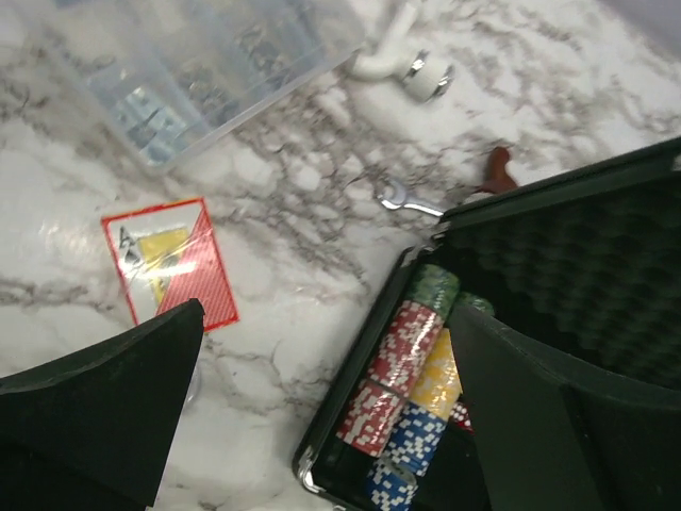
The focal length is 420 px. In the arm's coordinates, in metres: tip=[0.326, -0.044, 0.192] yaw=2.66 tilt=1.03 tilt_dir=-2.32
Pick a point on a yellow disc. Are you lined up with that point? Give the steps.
Yellow disc: at (436, 393)
Where the gripper would land if it went straight down: (239, 307)
Gap right in the image ≈ 0.148 m
Gap up in the image ≈ -0.067 m
Image right, in the arm's axes = (cos(yaw), sin(yaw)) = (cos(2.66), sin(2.66)) = (-0.886, 0.463)
Image up, in the arm's axes = (-sin(yaw), cos(yaw)) = (-0.463, -0.886)
Move = gap right * image right + gap up * image up = 0.148 * (-0.886, 0.463) + (-0.067) * (-0.463, -0.886) = (-0.100, 0.128) m
Goal = tip + move = (0.326, -0.044) + (-0.100, 0.128) = (0.226, 0.084) m
Distance to move = sqrt((-0.100)^2 + 0.128^2) = 0.162 m
Lined up (within 0.02 m)? 0.162 >= 0.02, so no
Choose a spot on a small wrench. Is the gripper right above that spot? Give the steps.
Small wrench: at (400, 199)
Where the gripper would land if it went straight down: (239, 307)
Gap right in the image ≈ 0.142 m
Gap up in the image ≈ 0.096 m
Image right, in the arm's axes = (cos(yaw), sin(yaw)) = (cos(2.66), sin(2.66)) = (-0.886, 0.463)
Image up, in the arm's axes = (-sin(yaw), cos(yaw)) = (-0.463, -0.886)
Move = gap right * image right + gap up * image up = 0.142 * (-0.886, 0.463) + 0.096 * (-0.463, -0.886) = (-0.170, -0.019) m
Goal = tip + move = (0.326, -0.044) + (-0.170, -0.019) = (0.156, -0.063) m
Distance to move = sqrt((-0.170)^2 + (-0.019)^2) = 0.171 m
Lined up (within 0.02 m)? 0.171 >= 0.02, so no
